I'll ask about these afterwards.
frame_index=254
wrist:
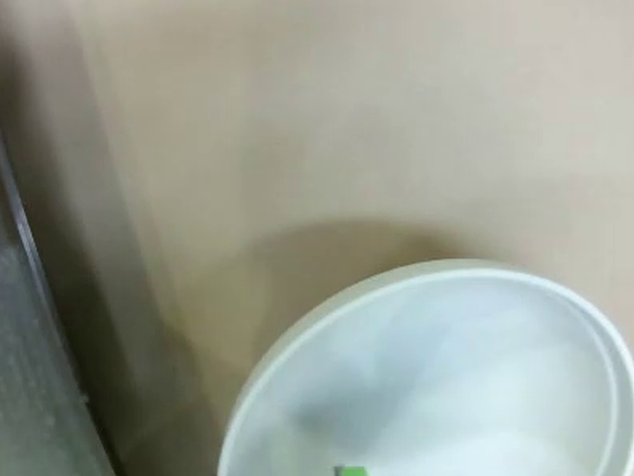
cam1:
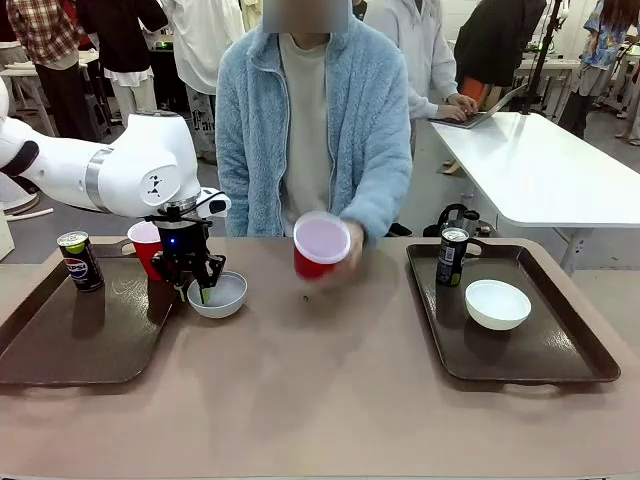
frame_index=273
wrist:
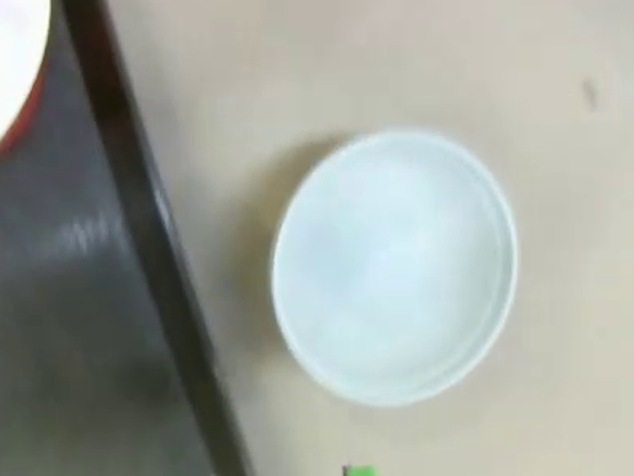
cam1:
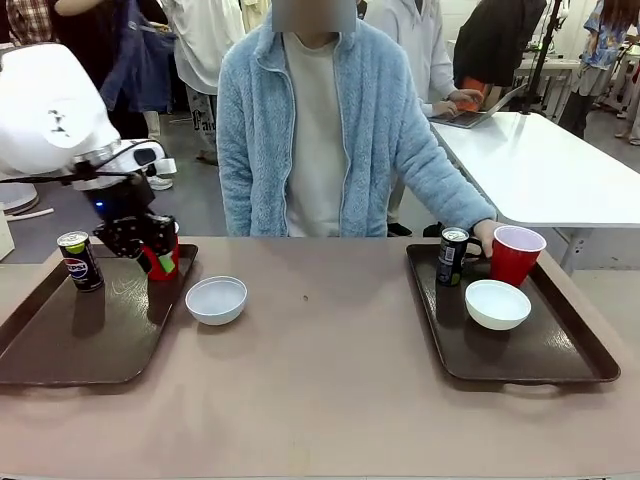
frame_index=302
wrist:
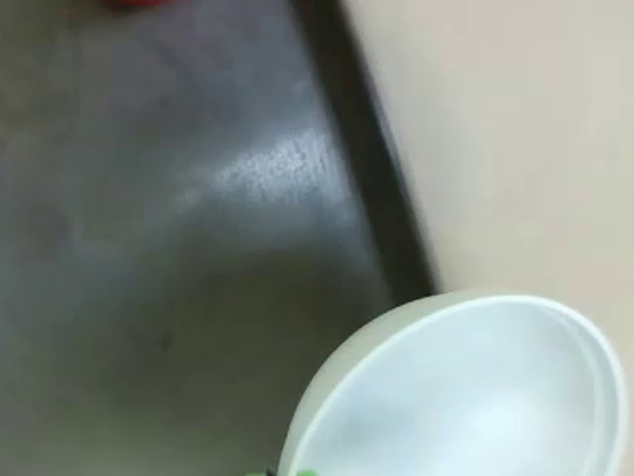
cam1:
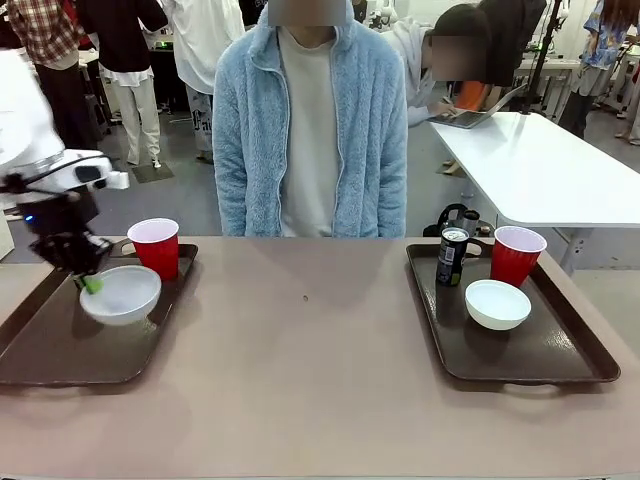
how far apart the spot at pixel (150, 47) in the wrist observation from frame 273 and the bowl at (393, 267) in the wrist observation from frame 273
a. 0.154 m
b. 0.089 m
a

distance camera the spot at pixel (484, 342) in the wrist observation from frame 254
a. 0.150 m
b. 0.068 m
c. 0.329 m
a

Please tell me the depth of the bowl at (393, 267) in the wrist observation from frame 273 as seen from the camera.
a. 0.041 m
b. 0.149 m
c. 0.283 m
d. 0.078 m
c

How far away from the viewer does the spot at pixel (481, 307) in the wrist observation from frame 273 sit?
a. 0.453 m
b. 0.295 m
b

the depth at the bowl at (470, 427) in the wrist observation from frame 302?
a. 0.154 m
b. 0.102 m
a

